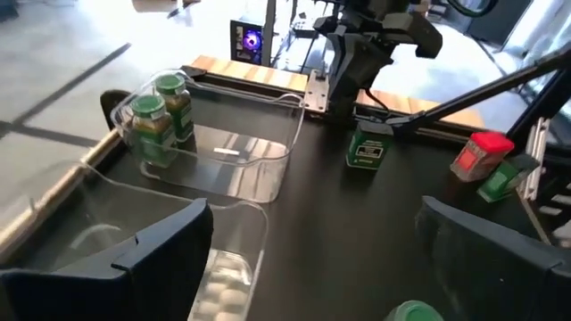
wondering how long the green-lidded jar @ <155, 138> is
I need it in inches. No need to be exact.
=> 4
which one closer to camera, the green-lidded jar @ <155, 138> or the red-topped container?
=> green-lidded jar
